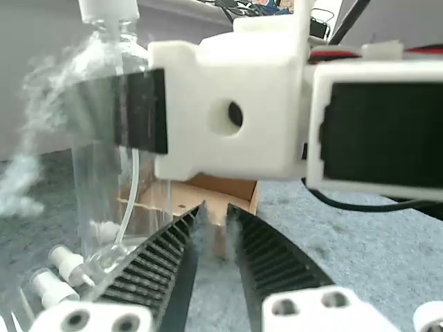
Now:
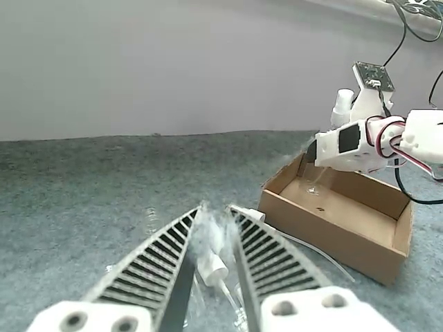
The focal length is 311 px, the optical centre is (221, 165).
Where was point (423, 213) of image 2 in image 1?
[272, 191]
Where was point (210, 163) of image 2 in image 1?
[55, 182]
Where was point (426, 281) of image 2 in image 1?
hidden
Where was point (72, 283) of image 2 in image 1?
out of view
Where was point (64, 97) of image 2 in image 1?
out of view
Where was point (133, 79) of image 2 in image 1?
out of view
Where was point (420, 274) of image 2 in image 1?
hidden
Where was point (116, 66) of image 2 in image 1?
out of view
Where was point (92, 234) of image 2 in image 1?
out of view
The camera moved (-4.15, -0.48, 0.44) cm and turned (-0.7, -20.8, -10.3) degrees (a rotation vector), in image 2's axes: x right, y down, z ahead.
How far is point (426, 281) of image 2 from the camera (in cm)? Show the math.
In image 1: hidden, so can't triangulate
Depth ≈ 32.8 cm
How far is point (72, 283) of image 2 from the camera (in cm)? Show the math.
In image 1: out of view, so can't triangulate
Depth ≈ 24.8 cm
